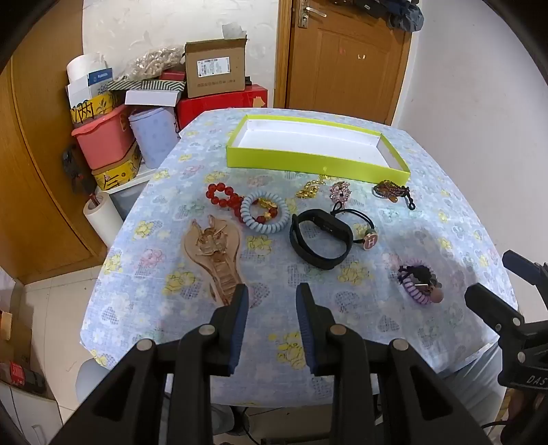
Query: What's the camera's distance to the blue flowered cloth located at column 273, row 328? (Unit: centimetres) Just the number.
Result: 15.2
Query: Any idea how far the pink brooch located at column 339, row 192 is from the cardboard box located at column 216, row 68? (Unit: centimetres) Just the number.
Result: 77.6
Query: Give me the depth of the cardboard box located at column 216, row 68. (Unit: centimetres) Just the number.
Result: 62.6
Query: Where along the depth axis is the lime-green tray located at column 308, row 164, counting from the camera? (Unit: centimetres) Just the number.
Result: 27.7
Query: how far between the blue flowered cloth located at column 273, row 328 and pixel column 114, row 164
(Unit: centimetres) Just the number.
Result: 87.1
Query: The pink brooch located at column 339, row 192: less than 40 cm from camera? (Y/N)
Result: Y.
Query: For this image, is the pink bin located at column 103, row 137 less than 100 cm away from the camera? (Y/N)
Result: Y.
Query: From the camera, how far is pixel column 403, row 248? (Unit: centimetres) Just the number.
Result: 20.8
